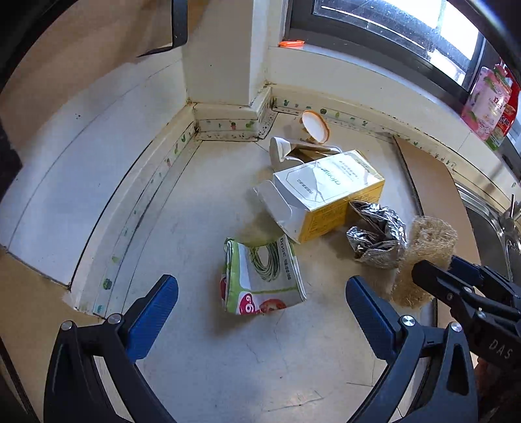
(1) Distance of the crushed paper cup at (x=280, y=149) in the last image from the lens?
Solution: 7.1 inches
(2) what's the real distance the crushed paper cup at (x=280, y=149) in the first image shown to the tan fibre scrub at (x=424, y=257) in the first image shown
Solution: 6.0 inches
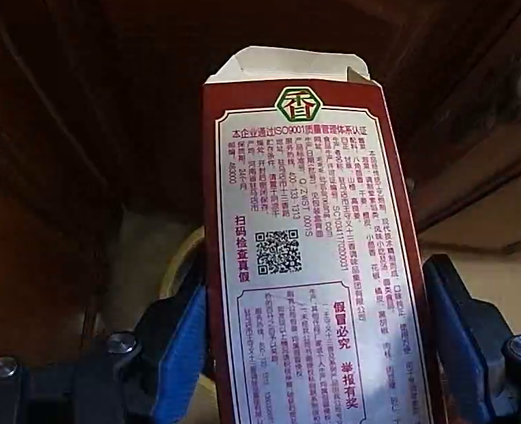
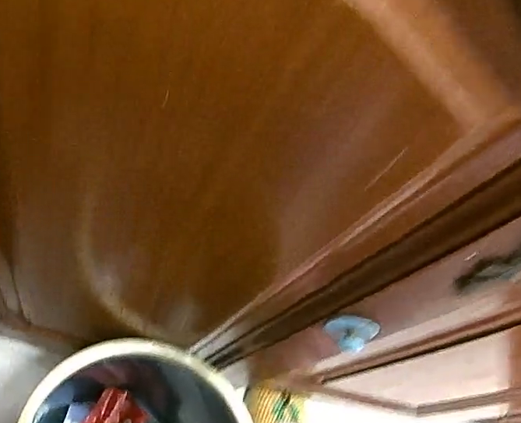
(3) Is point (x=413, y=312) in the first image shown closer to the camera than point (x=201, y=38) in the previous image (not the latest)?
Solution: yep
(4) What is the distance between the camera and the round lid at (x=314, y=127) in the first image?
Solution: 9.0 inches
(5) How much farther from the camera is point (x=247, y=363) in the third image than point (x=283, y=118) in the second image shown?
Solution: 13.5 inches
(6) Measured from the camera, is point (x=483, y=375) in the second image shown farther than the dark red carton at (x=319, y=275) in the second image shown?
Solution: nope
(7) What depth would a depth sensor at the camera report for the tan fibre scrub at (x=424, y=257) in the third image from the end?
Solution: 4.1 inches
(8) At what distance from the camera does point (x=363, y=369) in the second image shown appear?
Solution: 3.5 inches
